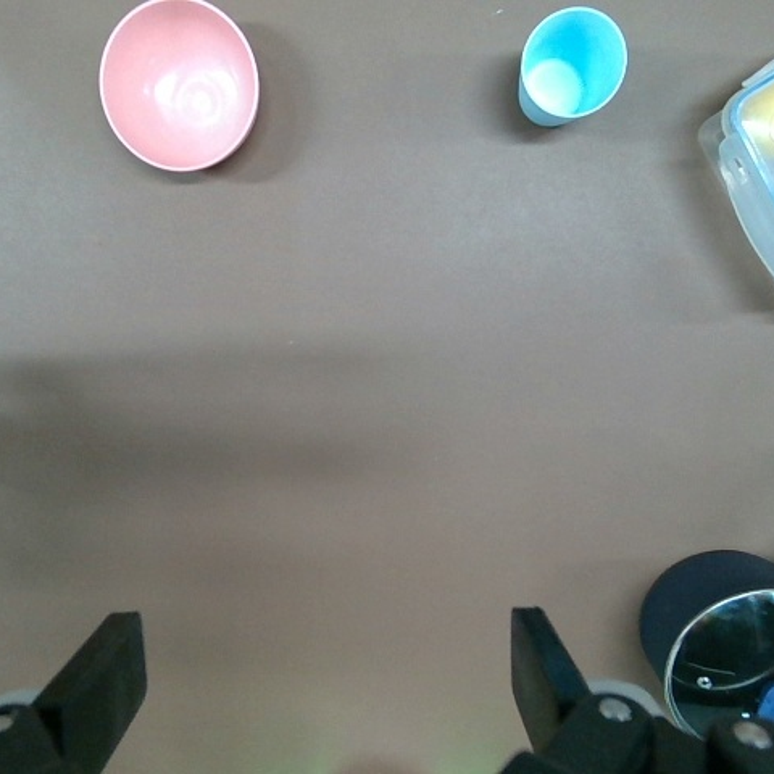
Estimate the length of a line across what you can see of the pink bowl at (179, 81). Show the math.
Real size ≈ 13.0 cm
Opposite edges: (100, 85), (258, 85)
Apparent size = 258 - 100 = 158 px
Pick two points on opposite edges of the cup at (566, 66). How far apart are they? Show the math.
Real size ≈ 8.3 cm
Opposite edges: (521, 66), (626, 66)
Apparent size = 626 - 521 = 105 px
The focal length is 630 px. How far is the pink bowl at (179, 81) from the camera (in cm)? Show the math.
Distance = focal length × real size / apparent size = 630 × 13.0 / 158 = 51.8 cm
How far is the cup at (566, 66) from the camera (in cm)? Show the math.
Distance = focal length × real size / apparent size = 630 × 8.3 / 105 = 49.8 cm
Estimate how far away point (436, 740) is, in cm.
67.3
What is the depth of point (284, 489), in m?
0.624
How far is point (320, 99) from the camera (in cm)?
54.5
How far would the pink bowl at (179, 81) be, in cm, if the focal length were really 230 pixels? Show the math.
Distance = focal length × real size / apparent size = 230 × 13.0 / 158 = 18.9 cm
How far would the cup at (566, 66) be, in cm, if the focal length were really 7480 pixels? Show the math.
Distance = focal length × real size / apparent size = 7480 × 8.3 / 105 = 591.3 cm
